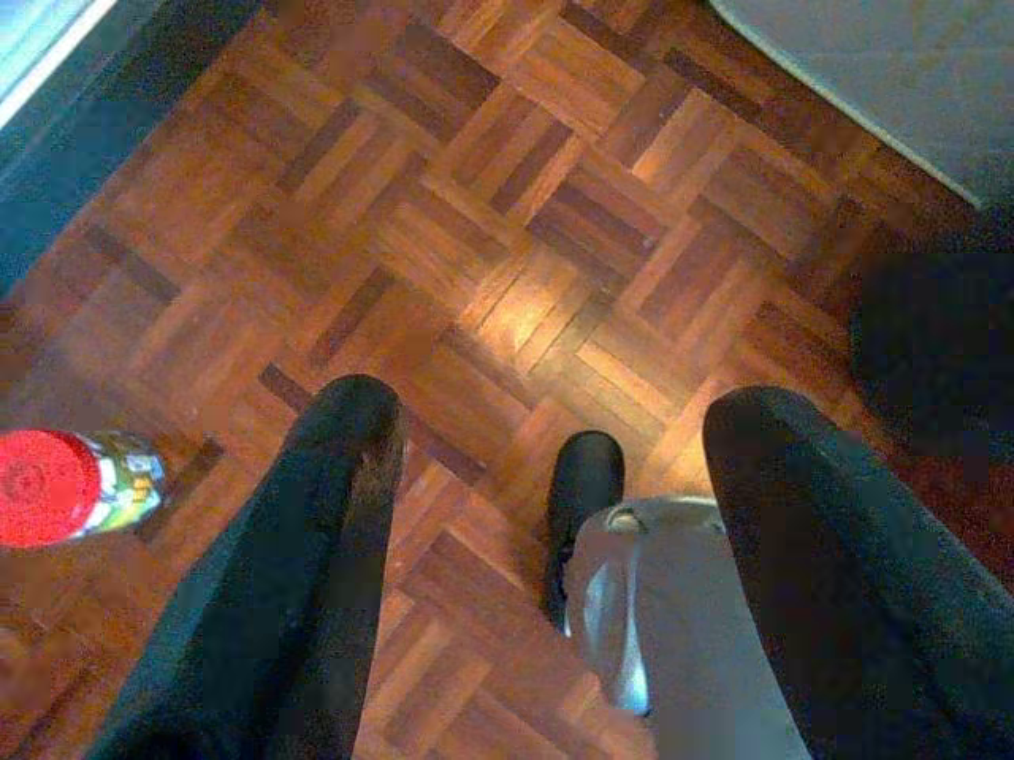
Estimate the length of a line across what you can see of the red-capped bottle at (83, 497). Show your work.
Real size ≈ 8.7 cm
Edges: (83, 436), (83, 535)
Size in the image = 535 - 436 = 99 px
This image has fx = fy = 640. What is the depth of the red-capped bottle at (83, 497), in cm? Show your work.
Distance = focal length * real size / size in the image = 640 * 8.7 / 99 = 56.2 cm
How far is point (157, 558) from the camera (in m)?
0.640
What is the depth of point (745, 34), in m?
0.689
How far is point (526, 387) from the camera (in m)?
0.657
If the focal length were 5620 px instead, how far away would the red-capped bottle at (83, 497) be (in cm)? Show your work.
Distance = focal length * real size / size in the image = 5620 * 8.7 / 99 = 493.9 cm
